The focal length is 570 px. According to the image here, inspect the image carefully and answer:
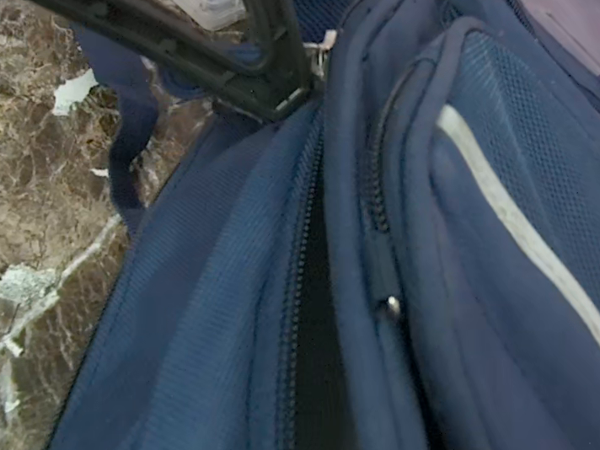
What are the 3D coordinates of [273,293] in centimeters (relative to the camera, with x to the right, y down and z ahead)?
(-0.4, 1.2, 11.1)

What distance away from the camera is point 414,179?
0.11m

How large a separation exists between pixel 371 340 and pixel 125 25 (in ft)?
0.27

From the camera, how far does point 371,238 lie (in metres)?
0.10

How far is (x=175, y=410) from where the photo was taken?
0.11 meters

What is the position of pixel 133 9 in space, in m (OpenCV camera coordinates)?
(-0.033, -0.042, 0.126)

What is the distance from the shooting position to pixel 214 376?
0.355 feet

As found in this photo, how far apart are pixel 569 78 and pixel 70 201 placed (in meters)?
0.23

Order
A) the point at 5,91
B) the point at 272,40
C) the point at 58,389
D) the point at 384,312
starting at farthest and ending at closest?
the point at 5,91, the point at 58,389, the point at 272,40, the point at 384,312

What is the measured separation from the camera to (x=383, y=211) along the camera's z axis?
0.11 m

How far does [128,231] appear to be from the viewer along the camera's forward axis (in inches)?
10.09

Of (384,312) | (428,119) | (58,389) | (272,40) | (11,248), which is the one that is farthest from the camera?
(11,248)

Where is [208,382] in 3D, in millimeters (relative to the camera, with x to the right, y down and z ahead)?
(-15, 26, 108)

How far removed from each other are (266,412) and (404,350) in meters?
0.03

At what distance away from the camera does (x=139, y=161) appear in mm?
277

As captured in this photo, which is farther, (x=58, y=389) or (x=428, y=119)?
(x=58, y=389)

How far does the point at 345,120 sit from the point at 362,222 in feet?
0.09

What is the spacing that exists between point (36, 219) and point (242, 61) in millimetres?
148

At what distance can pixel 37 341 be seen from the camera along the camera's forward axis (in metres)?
0.23

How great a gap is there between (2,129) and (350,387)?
0.768 ft

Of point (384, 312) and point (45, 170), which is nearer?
point (384, 312)

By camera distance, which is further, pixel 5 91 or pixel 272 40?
pixel 5 91

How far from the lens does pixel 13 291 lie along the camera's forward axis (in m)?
0.24
